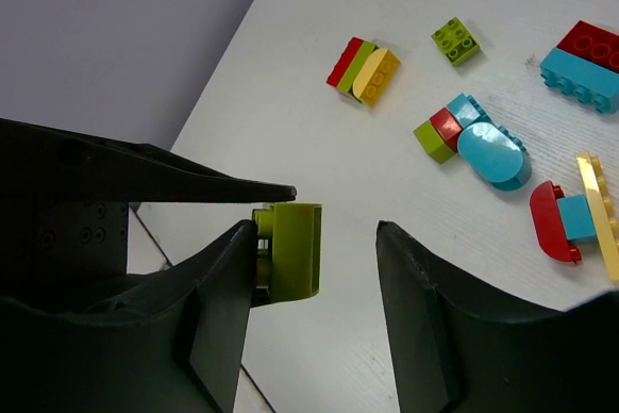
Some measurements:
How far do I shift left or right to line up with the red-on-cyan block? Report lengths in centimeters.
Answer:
22.4 centimetres to the right
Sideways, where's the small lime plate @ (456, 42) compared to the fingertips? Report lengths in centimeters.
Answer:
14.1 centimetres to the right
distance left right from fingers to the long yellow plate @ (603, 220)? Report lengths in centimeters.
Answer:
20.4 centimetres to the right
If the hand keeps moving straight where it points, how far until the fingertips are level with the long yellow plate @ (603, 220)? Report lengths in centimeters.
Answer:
8.6 centimetres
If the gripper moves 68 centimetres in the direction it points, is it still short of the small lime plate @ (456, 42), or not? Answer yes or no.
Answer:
No
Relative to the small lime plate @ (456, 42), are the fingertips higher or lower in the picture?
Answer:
Lower
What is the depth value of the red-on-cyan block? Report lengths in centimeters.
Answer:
33.3 centimetres
